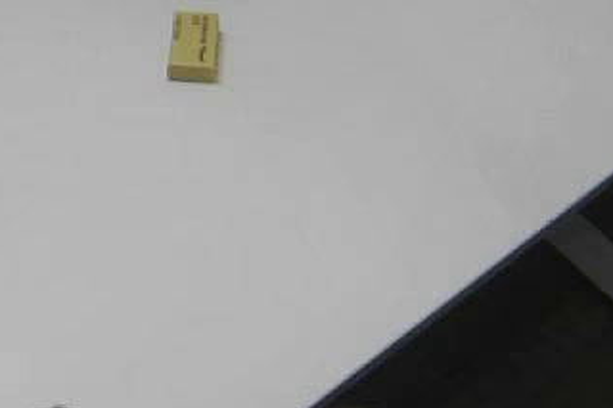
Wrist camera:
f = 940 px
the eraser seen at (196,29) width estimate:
0.8 in
